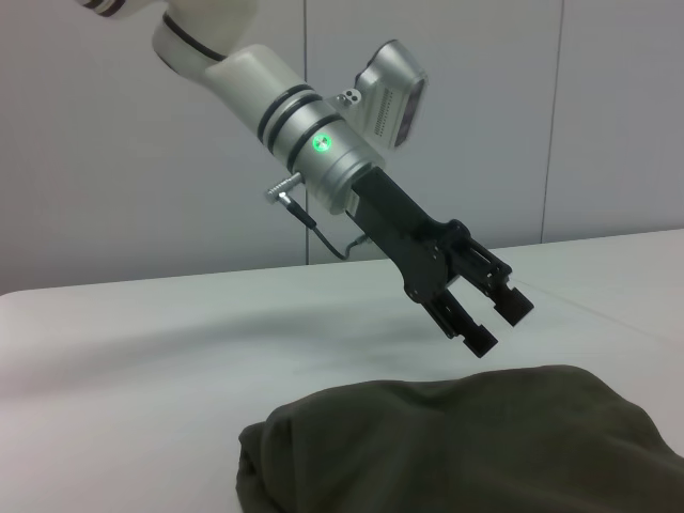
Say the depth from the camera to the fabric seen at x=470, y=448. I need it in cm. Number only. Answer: 35.1
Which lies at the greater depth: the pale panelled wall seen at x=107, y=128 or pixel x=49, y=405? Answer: pale panelled wall seen at x=107, y=128
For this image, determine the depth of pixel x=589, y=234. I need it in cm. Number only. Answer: 108.8
